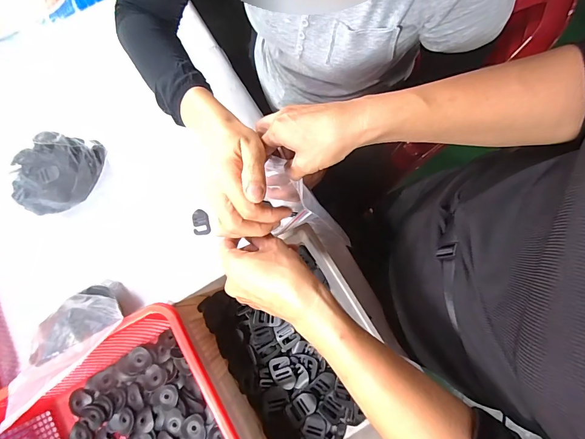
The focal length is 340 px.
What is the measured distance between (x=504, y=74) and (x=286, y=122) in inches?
7.21

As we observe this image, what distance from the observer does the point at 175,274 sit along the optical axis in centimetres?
52.0

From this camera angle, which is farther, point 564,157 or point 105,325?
point 105,325

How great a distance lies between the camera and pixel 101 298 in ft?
1.44

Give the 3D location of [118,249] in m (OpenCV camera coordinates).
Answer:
(-0.276, 0.048, 0.533)

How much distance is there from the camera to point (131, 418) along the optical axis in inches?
18.56

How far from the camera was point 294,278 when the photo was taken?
284 millimetres

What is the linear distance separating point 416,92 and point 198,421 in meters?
0.48

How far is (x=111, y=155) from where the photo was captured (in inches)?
21.95

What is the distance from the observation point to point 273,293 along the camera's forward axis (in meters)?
0.29

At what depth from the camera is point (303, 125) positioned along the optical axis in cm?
29.6

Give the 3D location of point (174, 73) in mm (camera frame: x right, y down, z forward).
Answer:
(-128, -158, 365)

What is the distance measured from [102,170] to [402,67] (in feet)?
1.69

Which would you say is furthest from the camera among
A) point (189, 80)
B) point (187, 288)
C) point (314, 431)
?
point (187, 288)

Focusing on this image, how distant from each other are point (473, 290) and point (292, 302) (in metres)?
0.15

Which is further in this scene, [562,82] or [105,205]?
[105,205]

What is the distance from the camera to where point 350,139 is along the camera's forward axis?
287 millimetres

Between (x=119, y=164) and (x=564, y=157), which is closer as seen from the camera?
(x=564, y=157)

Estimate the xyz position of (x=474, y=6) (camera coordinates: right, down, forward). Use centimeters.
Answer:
(18.4, -21.6, 34.1)

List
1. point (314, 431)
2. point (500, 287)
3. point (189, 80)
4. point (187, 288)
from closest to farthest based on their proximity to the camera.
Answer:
1. point (500, 287)
2. point (189, 80)
3. point (314, 431)
4. point (187, 288)

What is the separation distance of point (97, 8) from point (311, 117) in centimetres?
57.9

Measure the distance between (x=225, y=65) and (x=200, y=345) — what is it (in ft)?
1.49

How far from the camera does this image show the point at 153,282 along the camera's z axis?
517 millimetres
